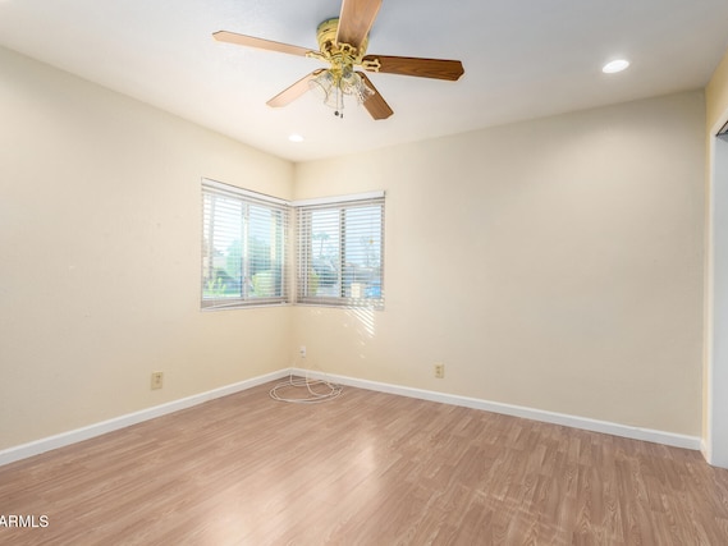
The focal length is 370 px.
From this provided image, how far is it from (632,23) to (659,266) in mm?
1619

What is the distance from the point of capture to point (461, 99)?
2.75 metres

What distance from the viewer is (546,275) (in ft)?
9.86

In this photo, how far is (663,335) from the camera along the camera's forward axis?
8.56 feet

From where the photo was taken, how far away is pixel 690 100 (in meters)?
2.55

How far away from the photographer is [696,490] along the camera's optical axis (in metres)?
2.00

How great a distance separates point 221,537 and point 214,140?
3148 mm

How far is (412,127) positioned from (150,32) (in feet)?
6.70

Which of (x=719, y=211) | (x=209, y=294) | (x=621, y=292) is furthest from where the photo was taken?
(x=209, y=294)

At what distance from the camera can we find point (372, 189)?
12.7ft

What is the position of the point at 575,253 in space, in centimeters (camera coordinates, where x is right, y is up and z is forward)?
(168, 15, 290)

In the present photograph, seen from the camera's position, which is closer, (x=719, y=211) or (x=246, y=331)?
(x=719, y=211)

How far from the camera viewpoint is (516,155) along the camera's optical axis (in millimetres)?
3145

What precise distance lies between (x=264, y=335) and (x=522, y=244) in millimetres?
2761

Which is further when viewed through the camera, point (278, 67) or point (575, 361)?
point (575, 361)

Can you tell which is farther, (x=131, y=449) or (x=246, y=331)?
(x=246, y=331)

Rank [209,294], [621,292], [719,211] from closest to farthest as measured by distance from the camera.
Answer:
[719,211], [621,292], [209,294]

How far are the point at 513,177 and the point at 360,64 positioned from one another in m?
1.82

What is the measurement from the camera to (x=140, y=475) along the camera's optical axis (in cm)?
214

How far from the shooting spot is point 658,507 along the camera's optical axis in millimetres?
1863

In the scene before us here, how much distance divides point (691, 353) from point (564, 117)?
6.51 ft

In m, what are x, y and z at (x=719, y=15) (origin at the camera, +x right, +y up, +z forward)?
(1.79, 1.30, 1.83)

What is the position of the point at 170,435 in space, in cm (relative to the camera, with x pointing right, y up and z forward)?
(-141, -118, 268)
